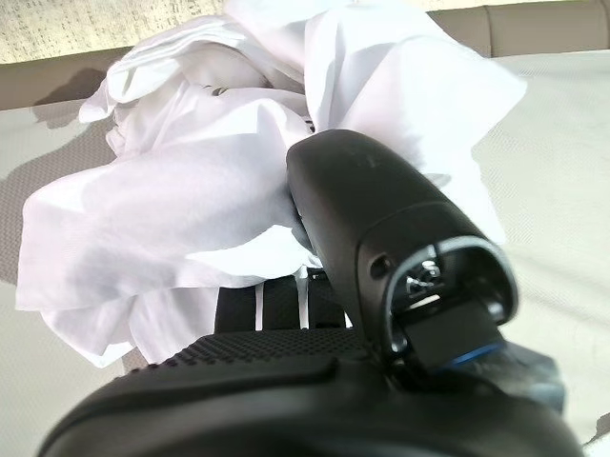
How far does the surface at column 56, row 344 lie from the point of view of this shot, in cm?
24.1 centimeters.

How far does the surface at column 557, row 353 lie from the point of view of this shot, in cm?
32.9 centimeters.

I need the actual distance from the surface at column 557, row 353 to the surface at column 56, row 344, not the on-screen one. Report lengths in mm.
It comes to 505 millimeters.

